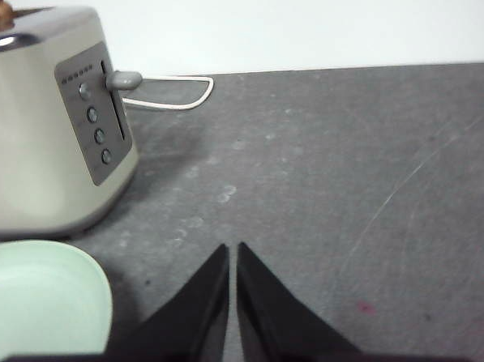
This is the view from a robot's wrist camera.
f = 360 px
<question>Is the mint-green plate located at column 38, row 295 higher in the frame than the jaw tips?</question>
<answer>no</answer>
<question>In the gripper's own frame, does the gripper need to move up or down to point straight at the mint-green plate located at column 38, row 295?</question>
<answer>down</answer>
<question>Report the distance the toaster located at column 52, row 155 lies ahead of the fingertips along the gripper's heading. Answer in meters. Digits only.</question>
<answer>0.172</answer>
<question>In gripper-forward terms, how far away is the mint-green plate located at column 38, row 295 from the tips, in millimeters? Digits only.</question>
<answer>127</answer>
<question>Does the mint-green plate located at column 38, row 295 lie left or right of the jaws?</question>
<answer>left</answer>
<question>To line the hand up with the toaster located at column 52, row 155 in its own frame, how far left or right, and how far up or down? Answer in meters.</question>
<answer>0.143 to the left, 0.025 down</answer>
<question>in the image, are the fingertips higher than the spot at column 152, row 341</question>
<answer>yes</answer>
